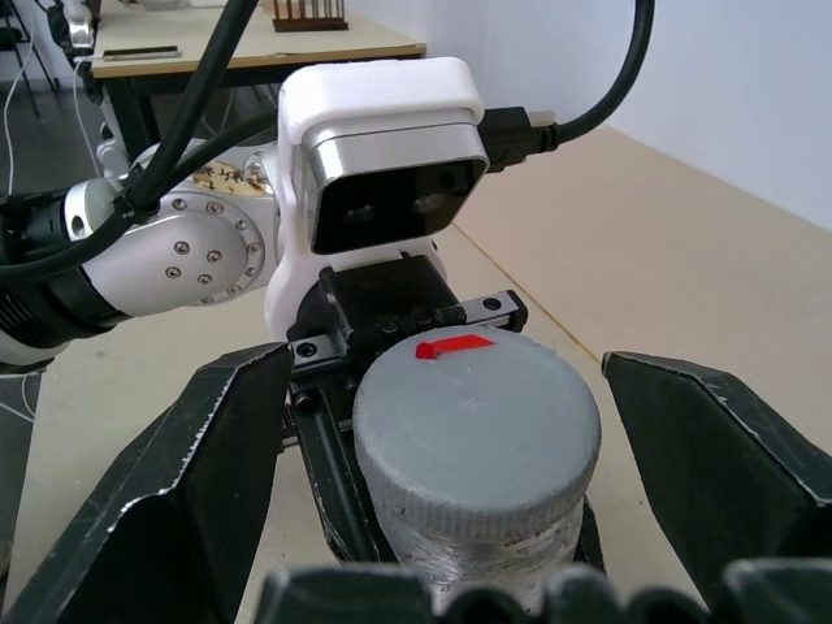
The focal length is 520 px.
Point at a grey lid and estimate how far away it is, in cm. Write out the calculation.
Pixel: (477, 416)
Opposite edges: (356, 434), (599, 434)
Apparent span = 599 - 356 = 243 px
Real span ≈ 4.5 cm
Distance = focal length × real span / apparent span = 520 × 4.5 / 243 = 9.6 cm
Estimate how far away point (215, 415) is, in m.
0.067
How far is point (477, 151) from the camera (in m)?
0.116
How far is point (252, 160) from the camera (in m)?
0.204
